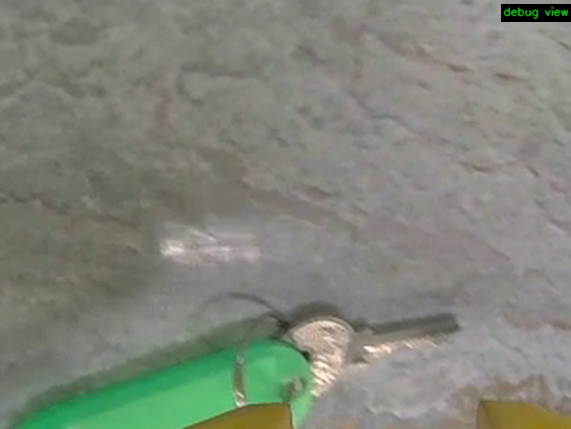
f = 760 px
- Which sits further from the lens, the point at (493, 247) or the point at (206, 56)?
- The point at (493, 247) is deeper.
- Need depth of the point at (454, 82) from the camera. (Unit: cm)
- I'd say 12 cm.
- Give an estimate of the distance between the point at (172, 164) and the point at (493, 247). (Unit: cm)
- Close to 7 cm.
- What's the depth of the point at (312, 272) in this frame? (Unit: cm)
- Looks like 12 cm.
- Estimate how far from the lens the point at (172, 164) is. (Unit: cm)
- Looks like 11 cm.
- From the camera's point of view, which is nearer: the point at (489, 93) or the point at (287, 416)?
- The point at (287, 416) is nearer the lens.
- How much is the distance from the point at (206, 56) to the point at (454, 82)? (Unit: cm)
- Just about 4 cm.
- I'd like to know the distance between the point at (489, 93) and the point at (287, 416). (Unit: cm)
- Approximately 7 cm.
